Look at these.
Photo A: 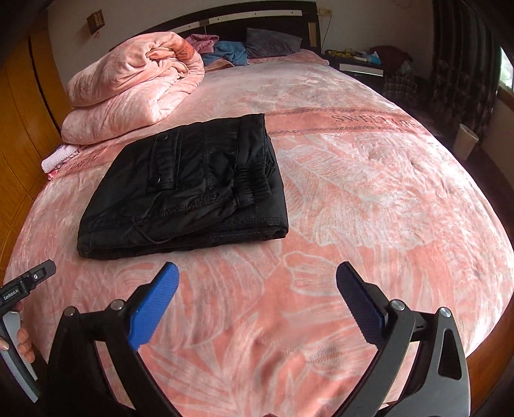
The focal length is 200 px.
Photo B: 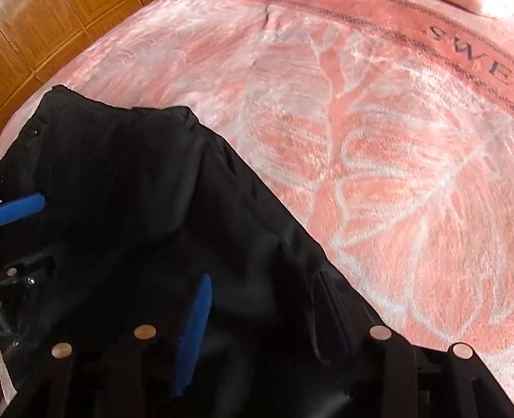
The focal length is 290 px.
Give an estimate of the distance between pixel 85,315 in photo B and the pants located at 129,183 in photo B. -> 0.093 m
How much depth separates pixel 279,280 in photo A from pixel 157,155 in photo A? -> 0.048 m
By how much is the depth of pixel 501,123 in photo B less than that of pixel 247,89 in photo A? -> 0.482 m
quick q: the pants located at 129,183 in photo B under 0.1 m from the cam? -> no
